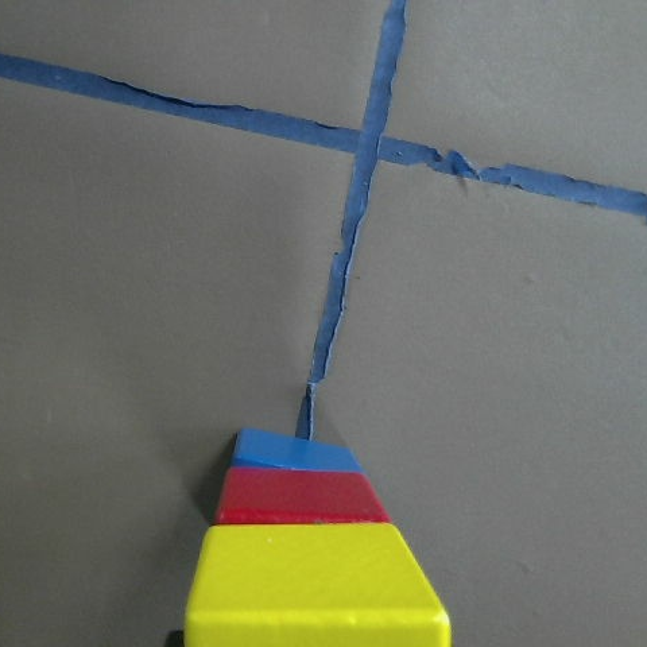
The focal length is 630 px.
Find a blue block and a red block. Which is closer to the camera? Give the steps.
Blue block: pixel (258, 448), depth ~ 24.2 cm
Red block: pixel (258, 495), depth ~ 19.4 cm
Comparison: 19.4 < 24.2
Closer to the camera: red block
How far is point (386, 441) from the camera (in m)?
0.27
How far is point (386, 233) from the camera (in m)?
0.27
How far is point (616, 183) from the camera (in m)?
0.27
